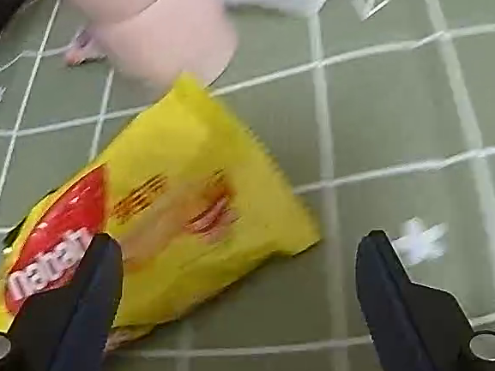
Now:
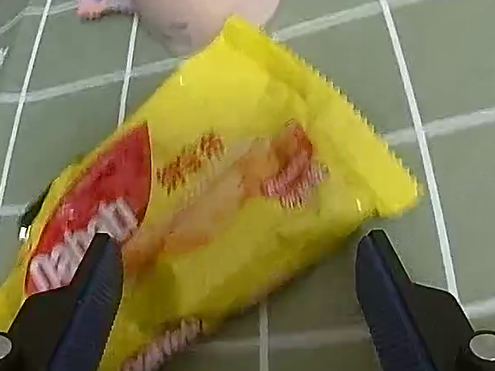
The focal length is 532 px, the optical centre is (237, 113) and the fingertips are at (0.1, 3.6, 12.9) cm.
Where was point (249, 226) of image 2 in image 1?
[176, 256]
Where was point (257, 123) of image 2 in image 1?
[194, 169]
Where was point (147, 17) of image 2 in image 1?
[119, 68]
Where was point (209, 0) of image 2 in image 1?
[165, 59]
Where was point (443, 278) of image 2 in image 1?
[341, 308]
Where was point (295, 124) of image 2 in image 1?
[221, 173]
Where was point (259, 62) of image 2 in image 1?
[199, 117]
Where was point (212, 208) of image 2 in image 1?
[152, 239]
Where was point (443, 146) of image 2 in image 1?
[349, 196]
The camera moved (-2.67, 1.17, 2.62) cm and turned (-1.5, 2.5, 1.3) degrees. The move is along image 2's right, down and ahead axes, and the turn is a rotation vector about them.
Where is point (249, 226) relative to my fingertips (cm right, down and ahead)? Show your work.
Match in image 1: (176, 256)
Lens distortion: small
Without the rotation = (176, 256) rotated by (1.5, -2.5, -1.3) degrees = (156, 244)
Shift in x = 156 - 249 = -93 px
Pixels from centre = 156 - 237 = -81 px
Depth = (focal length · move right - pixels from centre · move ahead) / shift = (532 · (-2.67) - (-81) · 2.62) / (-93) = (-1420.44 - (-212.22)) / (-93) = -1208.22 / (-93) = 13.0 cm
Right of the camera = (x - centre x) · depth / focal length = (249 - 237) · 13.0 / 532 = 0.3 cm
Down from the camera = (y - centre y) · depth / focal length = (226 - 113) · 13.0 / 532 = 2.8 cm
From the fingertips = (right, down, depth) - fingertips = (0.3, 2.8, 13.0) - (0.1, 3.6, 12.9) = (0.2, -0.8, 0.1) cm
Between the fingers? yes
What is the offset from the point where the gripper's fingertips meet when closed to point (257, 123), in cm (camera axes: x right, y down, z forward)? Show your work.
Match in image 1: (194, 169)
Lens distortion: small
Without the rotation = (194, 169) rotated by (1.5, -2.5, -1.3) degrees = (172, 156)
Shift in x = 172 - 257 = -85 px
Pixels from centre = 172 - 237 = -65 px
Depth = (focal length · move right - pixels from centre · move ahead) / shift = (532 · (-2.67) - (-65) · 2.62) / (-85) = (-1420.44 - (-170.3)) / (-85) = -1250.14 / (-85) = 14.7 cm
Right of the camera = (x - centre x) · depth / focal length = (257 - 237) · 14.7 / 532 = 0.6 cm
Down from the camera = (y - centre y) · depth / focal length = (123 - 113) · 14.7 / 532 = 0.3 cm
From the fingertips = (right, down, depth) - fingertips = (0.6, 0.3, 14.7) - (0.1, 3.6, 12.9) = (0.5, -3.3, 1.8) cm
Between the fingers? no
